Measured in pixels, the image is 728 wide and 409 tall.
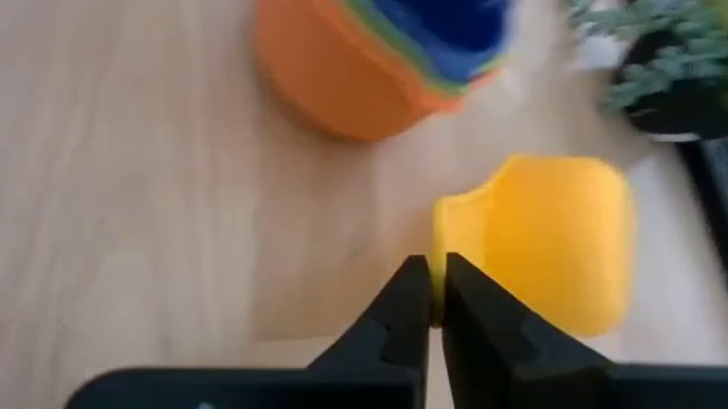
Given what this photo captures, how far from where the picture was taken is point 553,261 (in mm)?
132

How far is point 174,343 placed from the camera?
4.74 inches

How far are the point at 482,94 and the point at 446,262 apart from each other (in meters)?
0.16

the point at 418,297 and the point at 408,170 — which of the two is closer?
the point at 418,297

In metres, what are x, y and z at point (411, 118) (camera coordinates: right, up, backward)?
(0.016, 0.028, -0.149)

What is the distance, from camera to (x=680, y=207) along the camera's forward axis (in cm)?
31.4

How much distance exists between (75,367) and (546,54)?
0.29 metres

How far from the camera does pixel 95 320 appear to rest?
113 mm

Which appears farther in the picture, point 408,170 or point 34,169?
point 408,170

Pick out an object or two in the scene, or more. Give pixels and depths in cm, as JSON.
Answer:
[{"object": "bowl", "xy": [557, 241], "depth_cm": 13.2}]

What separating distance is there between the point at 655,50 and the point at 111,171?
311 mm

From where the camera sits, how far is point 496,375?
0.06 metres

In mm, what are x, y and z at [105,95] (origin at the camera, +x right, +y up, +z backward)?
(-74, 31, -132)

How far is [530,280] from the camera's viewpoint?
133 millimetres

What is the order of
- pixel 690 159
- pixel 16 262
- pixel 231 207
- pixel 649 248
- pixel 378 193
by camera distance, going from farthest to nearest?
pixel 690 159
pixel 649 248
pixel 378 193
pixel 231 207
pixel 16 262

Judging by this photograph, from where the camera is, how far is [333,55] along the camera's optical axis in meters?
0.13

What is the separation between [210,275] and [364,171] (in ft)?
0.23

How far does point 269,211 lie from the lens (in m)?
0.15
